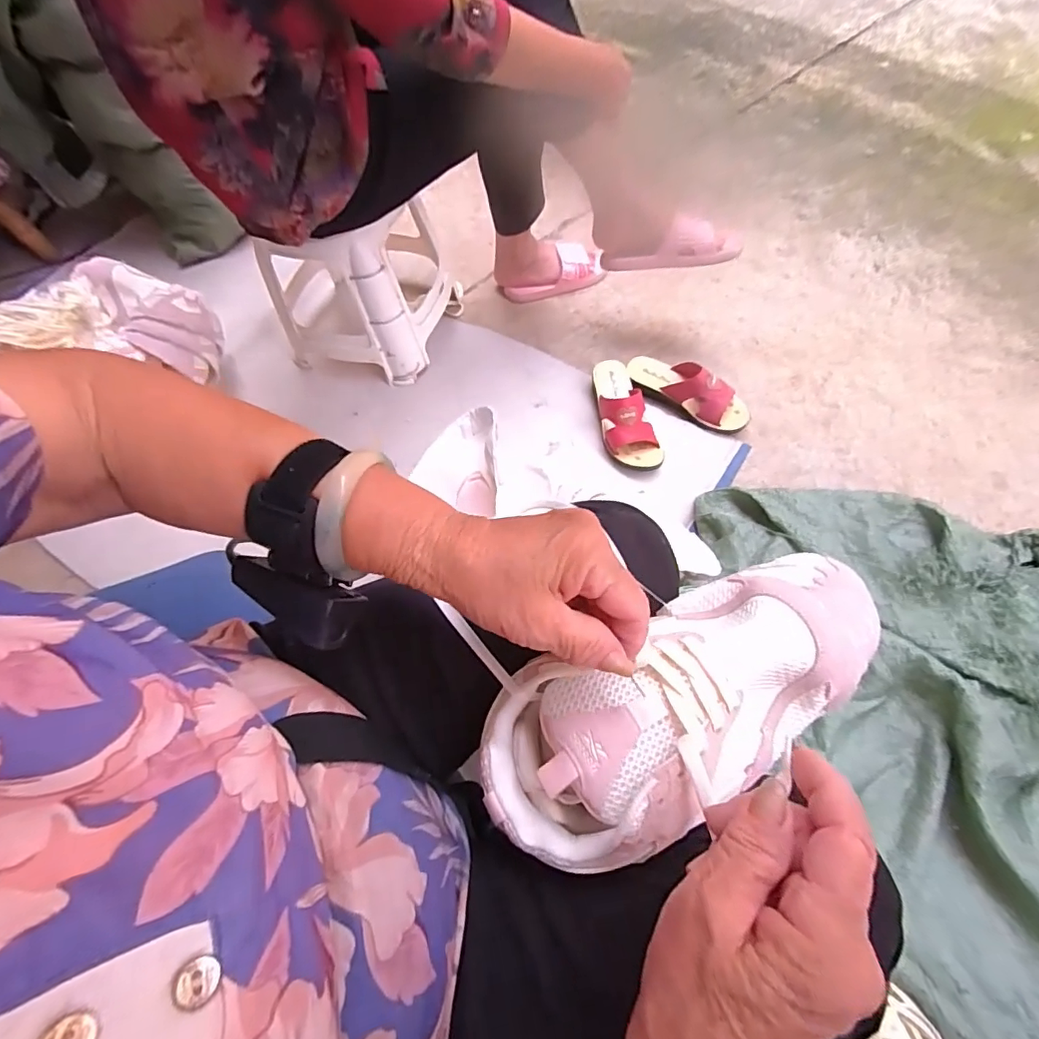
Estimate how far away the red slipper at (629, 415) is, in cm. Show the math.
Edge pixels: (602, 361), (641, 471)
Physical size across the view ~ 20.2 cm
Size in the image = sqrt((641 - 602)**2 + (471 - 361)**2) = 117 px
Focal length ~ 520 px
Depth = focal length * physical size / size in the image = 520 * 20.2 / 117 = 89.8 cm
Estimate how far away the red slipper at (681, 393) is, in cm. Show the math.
Edge pixels: (633, 357), (747, 425)
Physical size across the view ~ 23.3 cm
Size in the image = sqrt((747 - 633)**2 + (425 - 357)**2) = 133 px
Depth = focal length * physical size / size in the image = 520 * 23.3 / 133 = 91.1 cm
